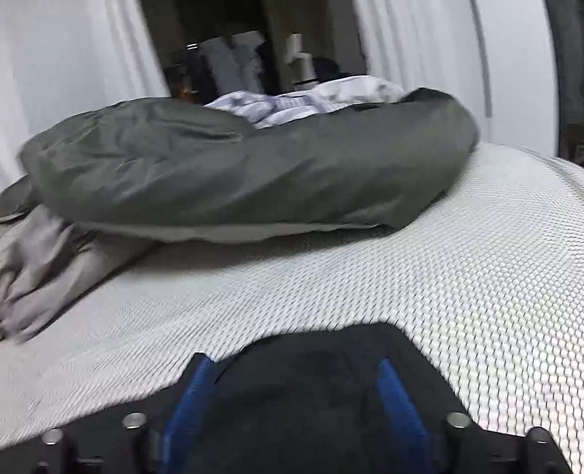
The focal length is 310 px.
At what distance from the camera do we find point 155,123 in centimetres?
54.1

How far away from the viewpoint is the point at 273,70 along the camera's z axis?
375.2 centimetres

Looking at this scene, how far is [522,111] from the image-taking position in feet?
4.19

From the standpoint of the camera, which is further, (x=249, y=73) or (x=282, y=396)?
(x=249, y=73)

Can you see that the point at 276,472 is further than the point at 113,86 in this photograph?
No

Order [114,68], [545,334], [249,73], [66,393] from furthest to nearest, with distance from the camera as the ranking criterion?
[249,73] > [114,68] > [66,393] > [545,334]

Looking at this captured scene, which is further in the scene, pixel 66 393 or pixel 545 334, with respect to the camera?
pixel 66 393

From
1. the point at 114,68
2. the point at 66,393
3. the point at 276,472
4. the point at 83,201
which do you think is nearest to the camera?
the point at 276,472

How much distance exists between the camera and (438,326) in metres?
0.26

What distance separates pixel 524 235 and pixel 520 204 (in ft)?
0.32

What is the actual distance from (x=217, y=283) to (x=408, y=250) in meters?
0.27

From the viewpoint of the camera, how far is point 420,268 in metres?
0.34

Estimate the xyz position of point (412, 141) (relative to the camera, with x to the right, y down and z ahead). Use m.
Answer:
(0.186, -0.155, 0.438)

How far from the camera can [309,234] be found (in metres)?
0.48

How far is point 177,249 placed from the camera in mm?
568

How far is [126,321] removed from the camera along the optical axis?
0.41 metres

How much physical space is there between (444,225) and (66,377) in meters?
0.60

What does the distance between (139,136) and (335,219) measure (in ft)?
1.30

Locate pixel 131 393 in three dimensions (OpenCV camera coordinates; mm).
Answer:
(-187, 172, 281)

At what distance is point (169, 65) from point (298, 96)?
2546 millimetres

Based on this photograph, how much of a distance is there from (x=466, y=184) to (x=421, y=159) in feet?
0.48

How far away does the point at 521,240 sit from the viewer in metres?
0.33

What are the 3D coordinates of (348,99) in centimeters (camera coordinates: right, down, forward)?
(23.6, -58.9, 118.5)
